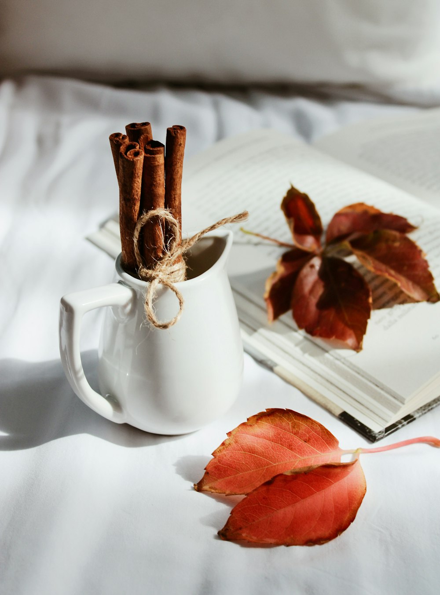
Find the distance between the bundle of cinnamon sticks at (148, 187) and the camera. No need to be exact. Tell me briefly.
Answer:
16 inches or so.
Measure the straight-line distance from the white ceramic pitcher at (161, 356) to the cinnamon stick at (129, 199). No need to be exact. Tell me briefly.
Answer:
Approximately 3 inches.
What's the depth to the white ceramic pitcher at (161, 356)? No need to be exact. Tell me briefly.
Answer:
16 inches from the camera.
